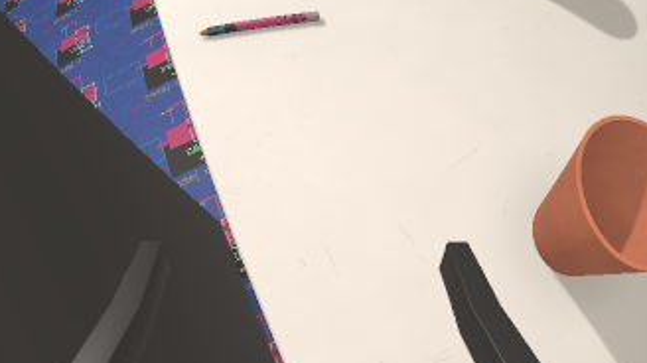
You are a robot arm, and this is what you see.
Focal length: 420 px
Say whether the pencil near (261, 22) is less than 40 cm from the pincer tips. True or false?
true
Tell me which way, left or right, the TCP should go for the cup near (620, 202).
right
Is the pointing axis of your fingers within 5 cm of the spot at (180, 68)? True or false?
false
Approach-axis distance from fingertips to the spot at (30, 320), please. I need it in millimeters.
~68 mm
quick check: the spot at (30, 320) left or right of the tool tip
left
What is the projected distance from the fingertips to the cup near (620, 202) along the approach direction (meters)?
~0.096 m
